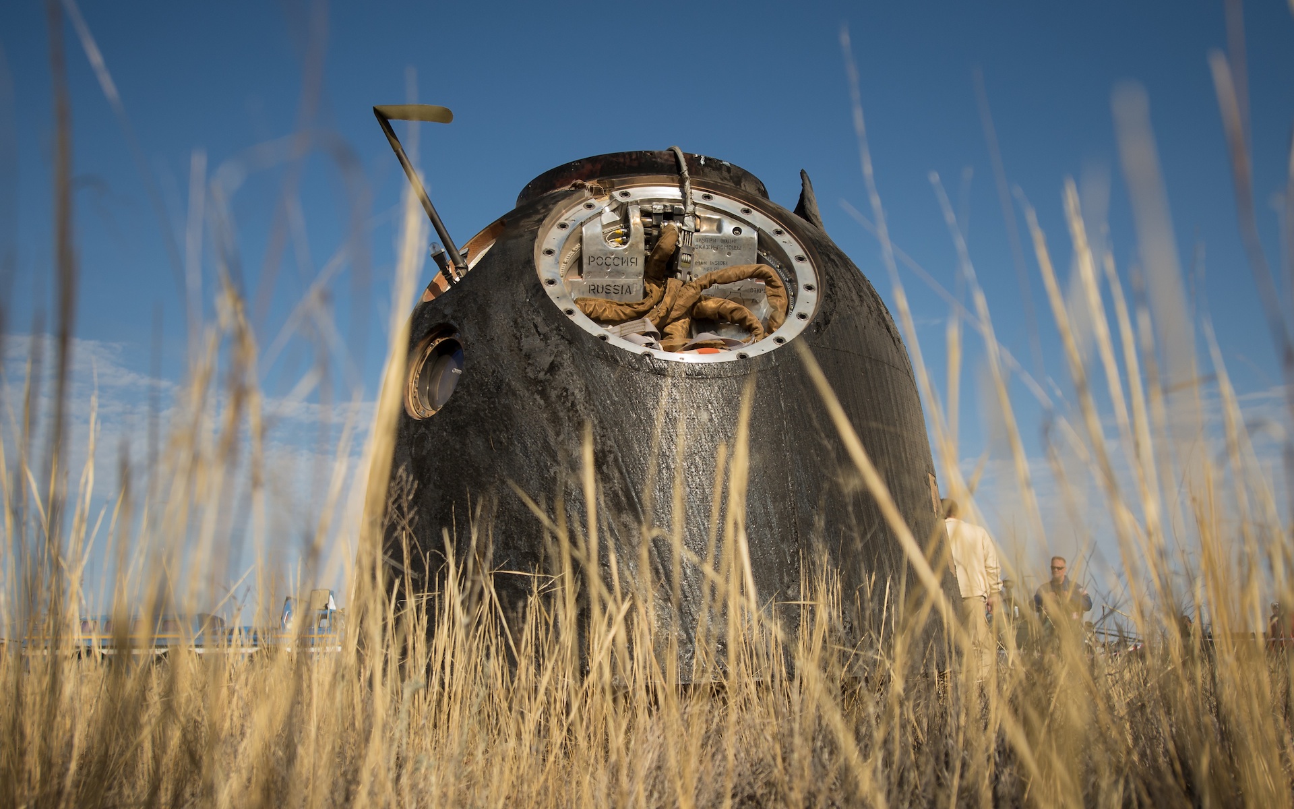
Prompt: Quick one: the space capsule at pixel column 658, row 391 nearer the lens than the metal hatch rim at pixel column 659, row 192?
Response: Yep

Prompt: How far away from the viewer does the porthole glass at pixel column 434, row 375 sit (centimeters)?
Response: 418.1

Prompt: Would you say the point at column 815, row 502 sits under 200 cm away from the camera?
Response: Nope

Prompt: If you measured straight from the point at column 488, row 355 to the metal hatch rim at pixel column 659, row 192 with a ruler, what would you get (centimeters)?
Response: 115.3

